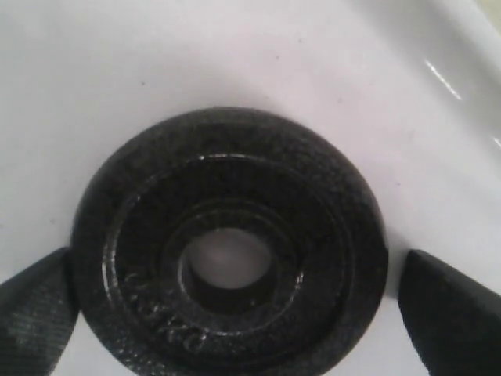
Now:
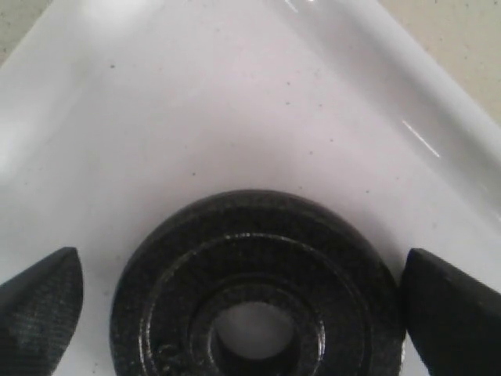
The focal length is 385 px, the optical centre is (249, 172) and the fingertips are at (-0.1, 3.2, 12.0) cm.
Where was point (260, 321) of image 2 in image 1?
[235, 248]
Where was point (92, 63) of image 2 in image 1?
out of view
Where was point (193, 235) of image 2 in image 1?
[163, 154]
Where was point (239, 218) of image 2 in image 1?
[215, 137]
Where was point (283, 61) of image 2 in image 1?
out of view
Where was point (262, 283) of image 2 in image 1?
[239, 209]
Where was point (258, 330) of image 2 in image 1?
[233, 258]
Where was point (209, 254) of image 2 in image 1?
[181, 178]
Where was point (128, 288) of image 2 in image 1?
[89, 213]
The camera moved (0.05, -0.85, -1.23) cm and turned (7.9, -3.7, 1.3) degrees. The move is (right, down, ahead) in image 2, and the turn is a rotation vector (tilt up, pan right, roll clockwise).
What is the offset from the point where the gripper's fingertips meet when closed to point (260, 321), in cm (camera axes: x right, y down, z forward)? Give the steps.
Same point in image 1: (235, 248)
Lens distortion: small, but the shift is too small to rely on once the turn is undone
Estimated depth: about 12.6 cm
Right of the camera = (x - centre x) * depth / focal length = (260 - 249) * 12.6 / 385 = 0.4 cm
Down from the camera = (y - centre y) * depth / focal length = (321 - 172) * 12.6 / 385 = 4.9 cm
Offset = (right, down, depth) - fingertips = (0.4, 4.9, 12.6) - (-0.1, 3.2, 12.0) = (0.5, 1.7, 0.6) cm
Would closing now pinch that exact spot? maybe
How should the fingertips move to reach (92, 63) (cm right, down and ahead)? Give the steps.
Same point in image 1: out of view, so can't triangulate
Estimated depth: about 11.9 cm
Right of the camera = (x - centre x) * depth / focal length = (92 - 249) * 11.9 / 385 = -4.9 cm
Down from the camera = (y - centre y) * depth / focal length = (63 - 172) * 11.9 / 385 = -3.4 cm
Offset = (right, down, depth) - fingertips = (-4.9, -3.4, 11.9) - (-0.1, 3.2, 12.0) = (-4.8, -6.6, -0.1) cm
Would closing now pinch that exact spot? no
